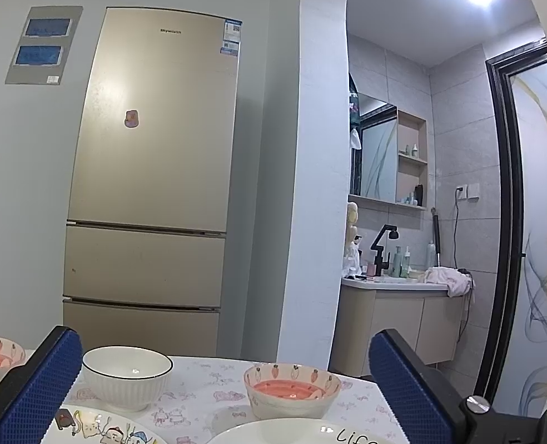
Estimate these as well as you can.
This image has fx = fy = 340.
camera distance: the surface at (87, 97) less than the surface at (212, 55)? Write 1 for yes and 0 for no.
1
camera to the surface at (203, 99) distance pls
roughly 1.083 m
distance from the surface at (203, 99) to the surface at (201, 70)?
roughly 0.112 m
which is nearer, the surface at (480, 305) or the surface at (201, 70)
the surface at (201, 70)
Report the depth value at the surface at (192, 222).
roughly 1.059 m
